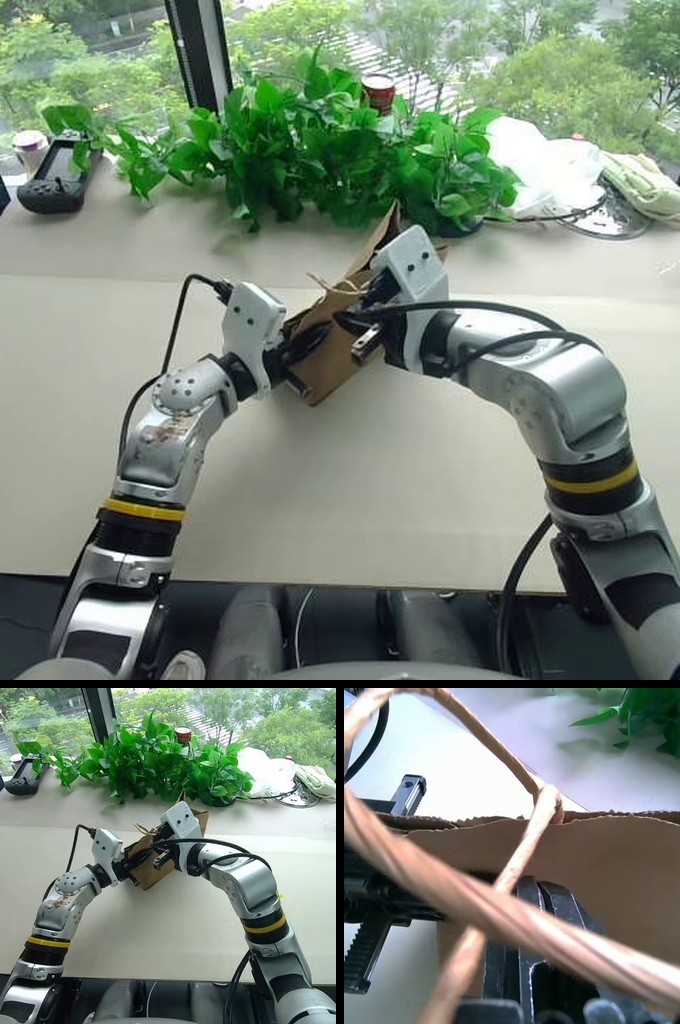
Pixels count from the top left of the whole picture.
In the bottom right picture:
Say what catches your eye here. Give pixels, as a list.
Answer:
- twisted cord handles (505,878)

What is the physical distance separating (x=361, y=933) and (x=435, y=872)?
0.235 feet

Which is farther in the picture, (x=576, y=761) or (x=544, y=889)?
(x=576, y=761)

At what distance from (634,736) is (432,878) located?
1.198 feet

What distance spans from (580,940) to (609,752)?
0.317 meters

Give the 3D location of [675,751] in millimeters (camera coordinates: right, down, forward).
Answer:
(194, -123, 318)

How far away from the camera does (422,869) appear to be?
0.066 meters

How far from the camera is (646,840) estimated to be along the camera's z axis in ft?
0.296

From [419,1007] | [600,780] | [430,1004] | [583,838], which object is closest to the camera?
[430,1004]

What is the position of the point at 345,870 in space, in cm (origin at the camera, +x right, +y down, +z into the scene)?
(-7.1, 0.6, 11.6)

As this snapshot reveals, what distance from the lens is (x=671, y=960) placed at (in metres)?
0.132

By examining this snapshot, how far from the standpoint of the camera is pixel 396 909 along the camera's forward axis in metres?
0.123

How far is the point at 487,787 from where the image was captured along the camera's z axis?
0.280m

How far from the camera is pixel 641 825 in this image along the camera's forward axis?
0.085m

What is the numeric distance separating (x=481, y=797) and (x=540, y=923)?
0.218m

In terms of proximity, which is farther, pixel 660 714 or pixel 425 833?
pixel 660 714

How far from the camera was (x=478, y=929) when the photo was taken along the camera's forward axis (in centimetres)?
6.5

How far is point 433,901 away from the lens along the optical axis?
0.209ft
